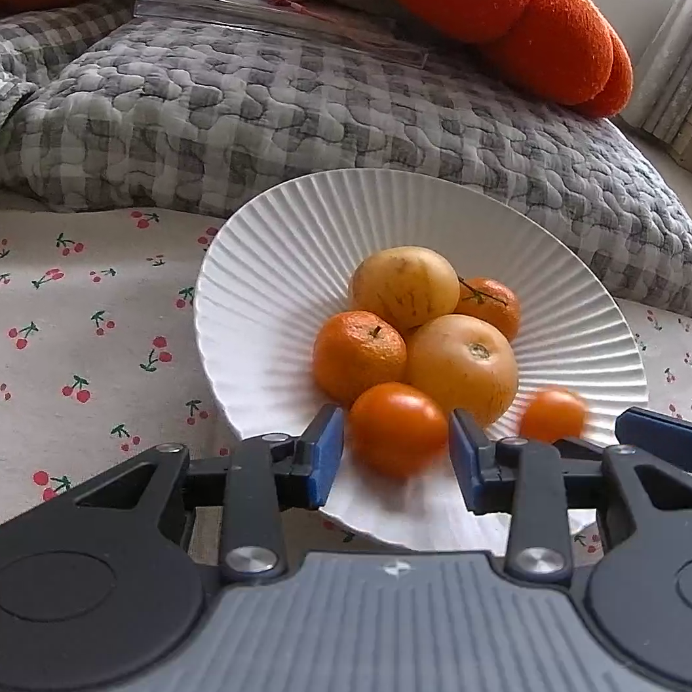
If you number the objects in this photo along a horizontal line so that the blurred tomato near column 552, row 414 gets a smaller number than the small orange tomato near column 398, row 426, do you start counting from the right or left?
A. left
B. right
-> B. right
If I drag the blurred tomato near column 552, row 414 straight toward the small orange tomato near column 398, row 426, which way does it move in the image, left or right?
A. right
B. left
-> B. left
